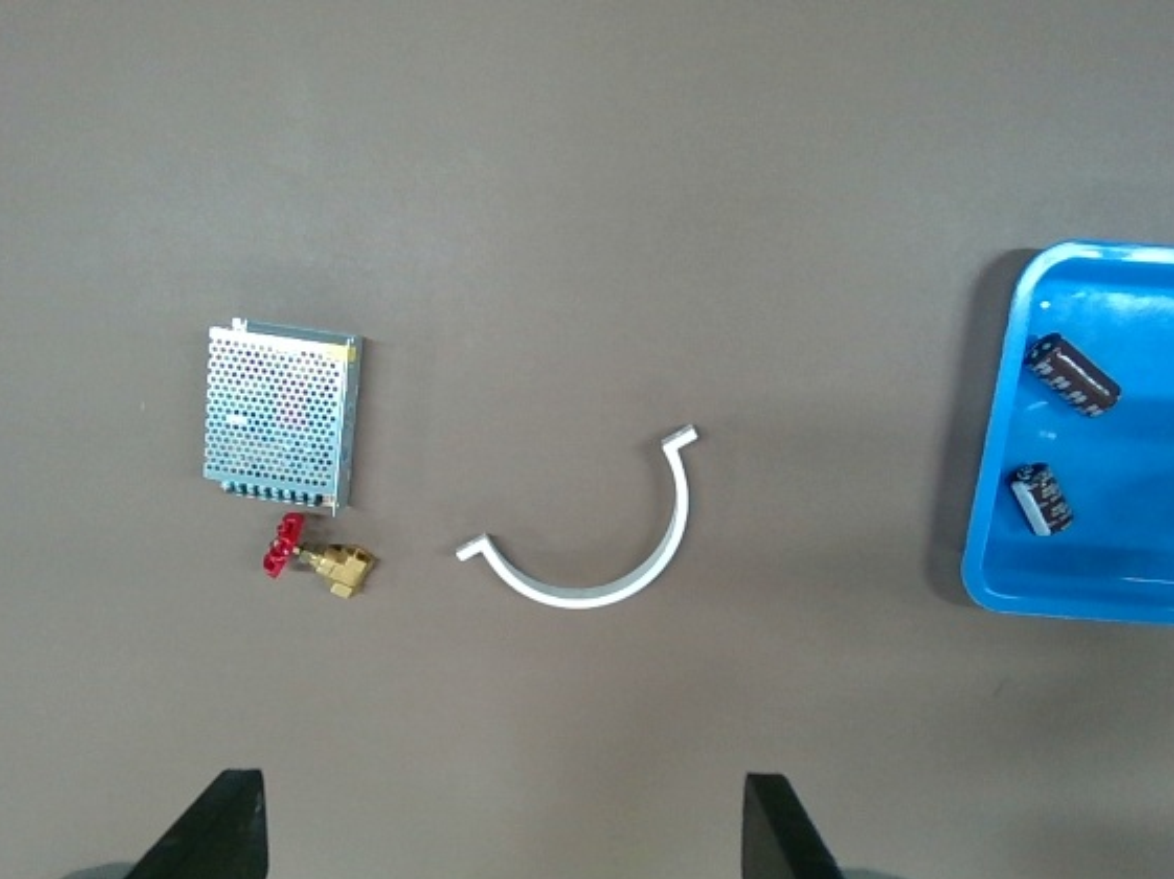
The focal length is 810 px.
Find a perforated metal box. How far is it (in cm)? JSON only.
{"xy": [281, 396], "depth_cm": 57.4}
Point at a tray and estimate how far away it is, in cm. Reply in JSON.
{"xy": [1137, 304], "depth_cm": 57.0}
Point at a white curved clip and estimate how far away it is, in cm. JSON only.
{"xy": [570, 597], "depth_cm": 61.9}
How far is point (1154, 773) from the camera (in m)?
0.66
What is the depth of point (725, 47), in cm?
54.4
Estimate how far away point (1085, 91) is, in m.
0.54
